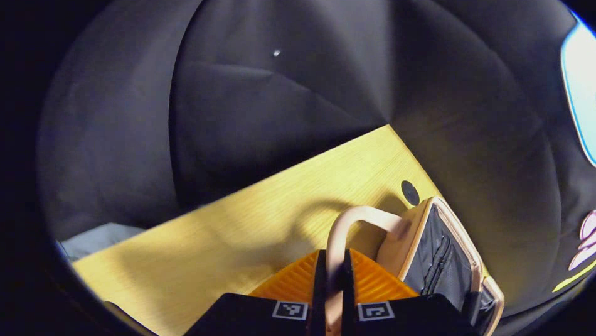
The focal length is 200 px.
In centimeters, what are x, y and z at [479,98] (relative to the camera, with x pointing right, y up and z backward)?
(26.5, 11.9, -18.9)

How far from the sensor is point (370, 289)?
0.08m

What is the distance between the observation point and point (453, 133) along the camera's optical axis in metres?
0.26

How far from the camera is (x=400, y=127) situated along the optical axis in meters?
0.34

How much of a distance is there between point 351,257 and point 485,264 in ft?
1.71

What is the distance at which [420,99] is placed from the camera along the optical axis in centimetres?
27.5

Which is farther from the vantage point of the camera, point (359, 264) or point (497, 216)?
point (497, 216)

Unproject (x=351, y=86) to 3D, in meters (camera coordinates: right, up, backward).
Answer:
(0.092, 0.169, -0.327)

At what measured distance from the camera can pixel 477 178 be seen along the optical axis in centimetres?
25.8

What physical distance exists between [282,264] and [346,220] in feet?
0.23

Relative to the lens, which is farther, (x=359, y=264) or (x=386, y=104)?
(x=386, y=104)

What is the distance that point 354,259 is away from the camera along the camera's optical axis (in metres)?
0.12

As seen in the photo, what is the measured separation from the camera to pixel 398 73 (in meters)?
0.28

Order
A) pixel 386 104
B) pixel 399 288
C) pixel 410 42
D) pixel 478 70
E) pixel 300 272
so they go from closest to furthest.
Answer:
pixel 399 288
pixel 300 272
pixel 478 70
pixel 410 42
pixel 386 104

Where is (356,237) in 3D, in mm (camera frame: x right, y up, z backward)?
(60, -87, -201)

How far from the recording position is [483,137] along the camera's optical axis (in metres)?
0.22

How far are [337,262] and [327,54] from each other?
1.060 feet

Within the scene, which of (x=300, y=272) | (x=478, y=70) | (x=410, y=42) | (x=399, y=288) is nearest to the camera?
(x=399, y=288)

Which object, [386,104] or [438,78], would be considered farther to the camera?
[386,104]

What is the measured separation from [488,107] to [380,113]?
210mm

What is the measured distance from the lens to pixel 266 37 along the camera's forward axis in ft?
0.77

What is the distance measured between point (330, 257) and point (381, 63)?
1.093 ft

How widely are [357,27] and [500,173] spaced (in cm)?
37.5
